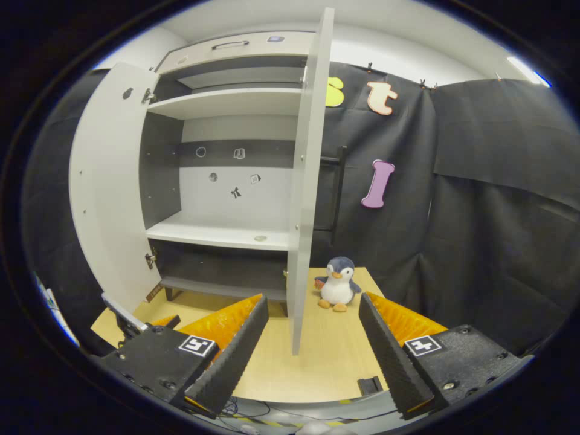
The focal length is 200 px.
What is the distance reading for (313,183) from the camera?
0.209 meters

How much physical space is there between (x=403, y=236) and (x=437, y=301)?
52.3cm

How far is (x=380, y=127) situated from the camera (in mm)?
878

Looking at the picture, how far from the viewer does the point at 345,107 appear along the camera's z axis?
0.853 meters

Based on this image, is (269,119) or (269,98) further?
(269,119)

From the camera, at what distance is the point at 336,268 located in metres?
0.667

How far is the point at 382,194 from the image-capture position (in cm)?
96.5

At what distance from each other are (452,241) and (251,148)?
1.100 m

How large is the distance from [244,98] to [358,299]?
954 millimetres

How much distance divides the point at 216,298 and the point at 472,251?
1214 millimetres

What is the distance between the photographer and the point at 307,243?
9.27 inches

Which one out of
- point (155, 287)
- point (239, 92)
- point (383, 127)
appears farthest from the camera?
point (383, 127)

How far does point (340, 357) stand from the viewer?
17.44 inches

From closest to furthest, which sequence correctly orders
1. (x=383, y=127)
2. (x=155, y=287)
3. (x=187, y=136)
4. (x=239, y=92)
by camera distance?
(x=239, y=92) < (x=155, y=287) < (x=187, y=136) < (x=383, y=127)

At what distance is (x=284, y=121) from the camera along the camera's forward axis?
638mm

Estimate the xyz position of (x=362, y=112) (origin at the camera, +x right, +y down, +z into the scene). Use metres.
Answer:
(0.379, -0.654, 0.854)

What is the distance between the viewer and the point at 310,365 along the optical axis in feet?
1.364

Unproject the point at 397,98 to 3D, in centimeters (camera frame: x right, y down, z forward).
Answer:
(61.1, -81.6, 80.5)

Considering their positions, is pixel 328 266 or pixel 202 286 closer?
pixel 202 286

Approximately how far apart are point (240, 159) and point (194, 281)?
20.61 inches

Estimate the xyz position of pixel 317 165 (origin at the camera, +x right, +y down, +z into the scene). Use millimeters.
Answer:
(29, -64, 202)

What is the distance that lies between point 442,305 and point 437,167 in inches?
36.14

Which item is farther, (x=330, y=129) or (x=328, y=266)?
(x=330, y=129)
